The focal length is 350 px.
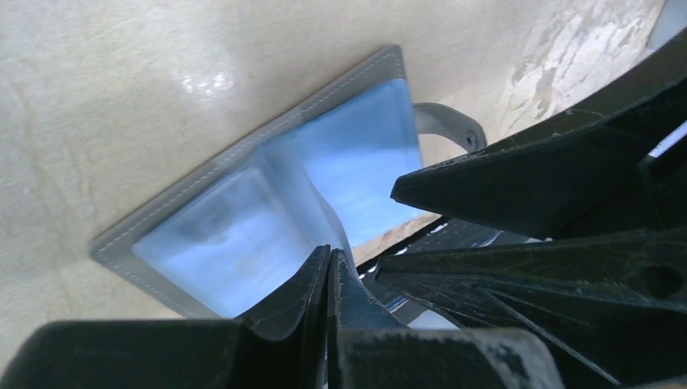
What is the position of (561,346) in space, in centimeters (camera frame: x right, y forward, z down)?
(6.2, 10.0, 4.3)

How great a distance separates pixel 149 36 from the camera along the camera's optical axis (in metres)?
0.111

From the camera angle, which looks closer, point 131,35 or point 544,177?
point 131,35

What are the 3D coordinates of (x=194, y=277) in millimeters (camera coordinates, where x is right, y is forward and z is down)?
(-73, 163, 38)

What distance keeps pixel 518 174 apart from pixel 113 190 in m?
0.153

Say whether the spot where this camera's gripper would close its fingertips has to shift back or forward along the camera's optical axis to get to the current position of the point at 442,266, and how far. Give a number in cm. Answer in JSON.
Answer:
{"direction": "back", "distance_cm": 3.7}

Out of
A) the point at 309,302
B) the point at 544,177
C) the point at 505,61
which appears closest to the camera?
the point at 309,302

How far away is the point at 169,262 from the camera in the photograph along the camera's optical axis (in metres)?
0.151

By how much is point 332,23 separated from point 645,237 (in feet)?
0.425

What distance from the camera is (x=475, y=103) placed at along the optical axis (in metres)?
0.235

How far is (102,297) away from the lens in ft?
0.484

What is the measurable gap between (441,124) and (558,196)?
0.076 meters

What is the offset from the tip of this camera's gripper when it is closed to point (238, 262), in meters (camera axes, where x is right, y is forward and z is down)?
(-0.047, 0.024, 0.008)

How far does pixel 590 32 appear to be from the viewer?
27.9cm

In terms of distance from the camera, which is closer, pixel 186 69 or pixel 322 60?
pixel 186 69

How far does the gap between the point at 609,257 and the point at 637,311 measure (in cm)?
2.7

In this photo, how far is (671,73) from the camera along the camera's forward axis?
0.104 m

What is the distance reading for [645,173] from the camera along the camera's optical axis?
12.3 centimetres

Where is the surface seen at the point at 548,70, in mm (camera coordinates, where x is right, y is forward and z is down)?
(155, 269, -99)

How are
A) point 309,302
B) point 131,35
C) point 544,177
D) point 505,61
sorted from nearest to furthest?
1. point 309,302
2. point 131,35
3. point 544,177
4. point 505,61

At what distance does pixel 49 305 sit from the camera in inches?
5.36

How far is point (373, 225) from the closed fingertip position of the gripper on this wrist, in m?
0.072

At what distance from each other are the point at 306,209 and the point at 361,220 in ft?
0.141

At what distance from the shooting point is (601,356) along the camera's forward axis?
99mm

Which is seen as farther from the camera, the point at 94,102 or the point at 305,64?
the point at 305,64

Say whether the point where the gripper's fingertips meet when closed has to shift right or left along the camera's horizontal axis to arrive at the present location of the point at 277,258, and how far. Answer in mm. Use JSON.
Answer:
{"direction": "left", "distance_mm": 31}

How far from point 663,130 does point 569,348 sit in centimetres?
7.6
